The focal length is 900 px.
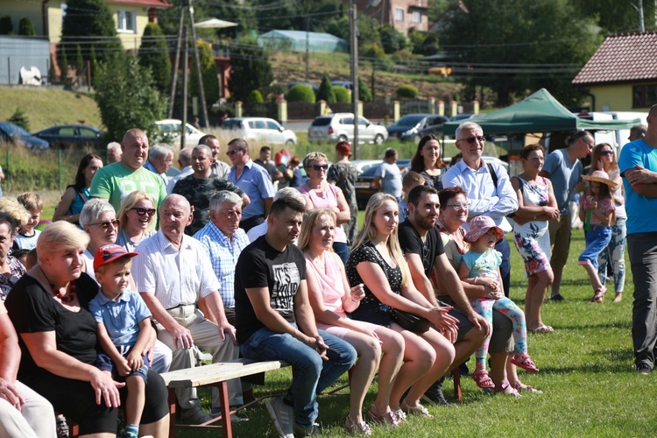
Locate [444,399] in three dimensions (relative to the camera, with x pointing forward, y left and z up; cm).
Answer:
(686, -88, -138)

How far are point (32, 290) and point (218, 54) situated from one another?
195 ft

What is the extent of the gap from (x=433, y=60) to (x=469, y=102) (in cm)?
1141

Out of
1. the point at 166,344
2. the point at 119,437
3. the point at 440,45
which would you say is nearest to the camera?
the point at 119,437

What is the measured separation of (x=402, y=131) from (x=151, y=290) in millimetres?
39079

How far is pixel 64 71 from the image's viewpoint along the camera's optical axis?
162 ft

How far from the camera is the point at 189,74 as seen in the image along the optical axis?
186 feet

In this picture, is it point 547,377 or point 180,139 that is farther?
point 180,139

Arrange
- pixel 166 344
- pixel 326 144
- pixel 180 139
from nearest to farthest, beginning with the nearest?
1. pixel 166 344
2. pixel 180 139
3. pixel 326 144

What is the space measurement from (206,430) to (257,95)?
50.3m

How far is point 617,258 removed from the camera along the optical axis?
11258 millimetres

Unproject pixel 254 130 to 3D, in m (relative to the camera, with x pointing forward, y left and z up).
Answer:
(40.94, 3.36, 4.00)

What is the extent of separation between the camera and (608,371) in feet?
24.8

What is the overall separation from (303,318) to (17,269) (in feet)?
6.54

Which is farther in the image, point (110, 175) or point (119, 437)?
point (110, 175)

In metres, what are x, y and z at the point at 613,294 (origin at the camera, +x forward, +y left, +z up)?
(11.60, -3.67, -0.98)

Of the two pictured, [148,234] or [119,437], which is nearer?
[119,437]

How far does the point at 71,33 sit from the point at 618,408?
51838 millimetres

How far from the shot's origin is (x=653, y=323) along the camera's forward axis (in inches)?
292

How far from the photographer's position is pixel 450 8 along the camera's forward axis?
71250 millimetres

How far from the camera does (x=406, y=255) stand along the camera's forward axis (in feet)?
22.2

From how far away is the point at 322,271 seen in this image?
6.45 metres

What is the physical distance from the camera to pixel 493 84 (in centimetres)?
6512
